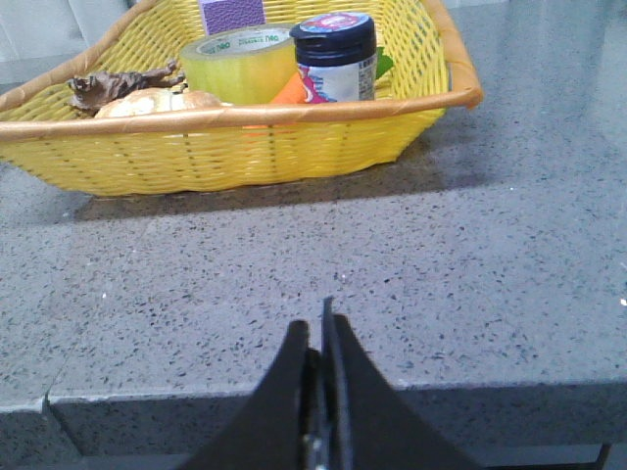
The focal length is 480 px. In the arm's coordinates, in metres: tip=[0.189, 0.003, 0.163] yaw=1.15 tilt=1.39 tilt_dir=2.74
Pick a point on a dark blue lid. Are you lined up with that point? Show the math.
Dark blue lid: pixel (335, 54)
Spot straight below the gripper: below the picture
Gap right in the picture ≈ 0.015 m
Gap up in the picture ≈ 0.195 m
Picture right, in the arm's axes = (cos(yaw), sin(yaw)) = (cos(1.15), sin(1.15)) = (0.408, 0.913)
Picture up, in the arm's axes = (-sin(yaw), cos(yaw)) = (-0.913, 0.408)
Move = gap right × picture right + gap up × picture up = 0.015 × (0.408, 0.913) + 0.195 × (-0.913, 0.408) = (-0.172, 0.093) m
Goal = tip + move = (0.189, 0.003) + (-0.172, 0.093) = (0.017, 0.096) m
Length of the move = √((-0.172)² + 0.093²) = 0.196 m
Lined up (within 0.02 m)? 0.196 ≥ 0.02, so no
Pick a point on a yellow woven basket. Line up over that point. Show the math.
Yellow woven basket: pixel (246, 151)
Spot straight below the gripper: below the picture
Gap right in the picture ≈ -0.040 m
Gap up in the picture ≈ 0.166 m
Picture right, in the arm's axes = (cos(yaw), sin(yaw)) = (cos(1.15), sin(1.15)) = (0.408, 0.913)
Picture up, in the arm's axes = (-sin(yaw), cos(yaw)) = (-0.913, 0.408)
Move = gap right × picture right + gap up × picture up = -0.040 × (0.408, 0.913) + 0.166 × (-0.913, 0.408) = (-0.168, 0.031) m
Goal = tip + move = (0.189, 0.003) + (-0.168, 0.031) = (0.021, 0.034) m
Length of the move = √((-0.168)² + 0.031²) = 0.171 m
Lined up already (within 0.02 m)? 0.171 ≥ 0.02, so no
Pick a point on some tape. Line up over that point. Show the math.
Tape: pixel (237, 61)
Spot straight below the gripper: below the picture
Gap right in the picture ≈ -0.055 m
Gap up in the picture ≈ 0.285 m
Picture right, in the arm's axes = (cos(yaw), sin(yaw)) = (cos(1.15), sin(1.15)) = (0.408, 0.913)
Picture up, in the arm's axes = (-sin(yaw), cos(yaw)) = (-0.913, 0.408)
Move = gap right × picture right + gap up × picture up = -0.055 × (0.408, 0.913) + 0.285 × (-0.913, 0.408) = (-0.283, 0.066) m
Goal = tip + move = (0.189, 0.003) + (-0.283, 0.066) = (-0.094, 0.069) m
Length of the move = √((-0.283)² + 0.066²) = 0.291 m
Lined up already (within 0.02 m)? 0.291 ≥ 0.02, so no
